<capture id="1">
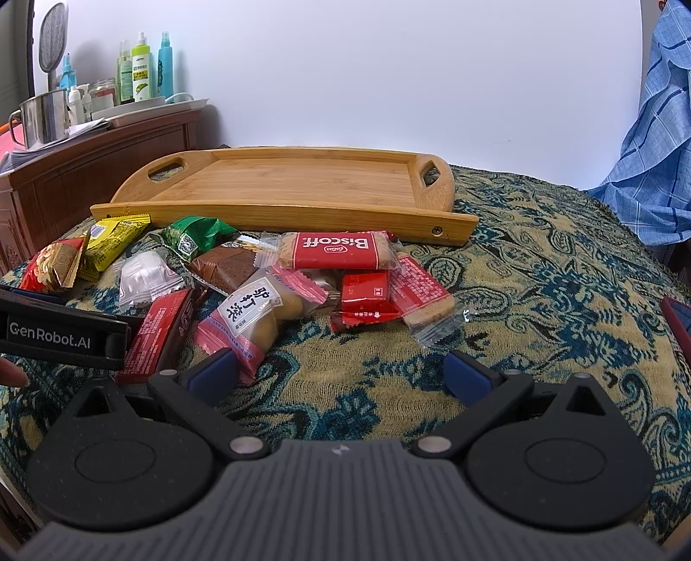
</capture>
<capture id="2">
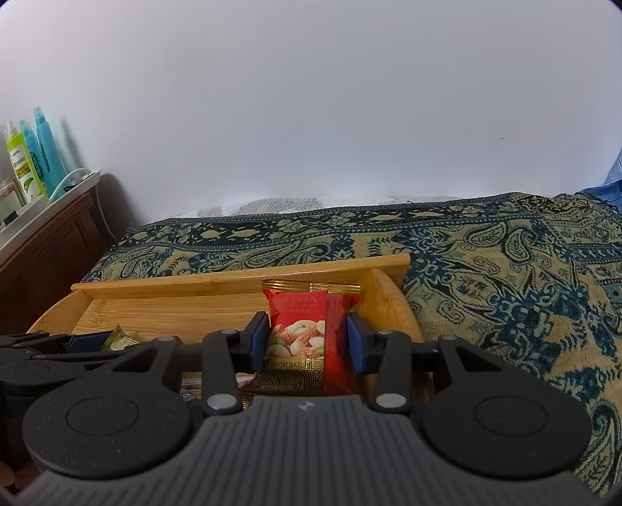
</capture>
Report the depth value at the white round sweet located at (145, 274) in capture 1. Its depth is about 182 mm.
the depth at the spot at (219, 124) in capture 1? Looks like 695 mm.
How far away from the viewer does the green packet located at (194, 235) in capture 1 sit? The green packet located at (194, 235) in capture 1 sits about 213 mm away.
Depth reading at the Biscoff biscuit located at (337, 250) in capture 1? Roughly 183 mm.
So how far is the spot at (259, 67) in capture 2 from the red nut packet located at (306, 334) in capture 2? Around 353 mm.
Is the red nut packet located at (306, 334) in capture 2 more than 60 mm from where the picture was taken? yes
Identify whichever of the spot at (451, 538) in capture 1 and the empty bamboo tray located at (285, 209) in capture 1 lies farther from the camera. Farther: the empty bamboo tray located at (285, 209) in capture 1
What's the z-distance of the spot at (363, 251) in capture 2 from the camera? Maybe 271 mm.
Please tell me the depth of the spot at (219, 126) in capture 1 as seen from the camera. Its depth is about 698 mm.
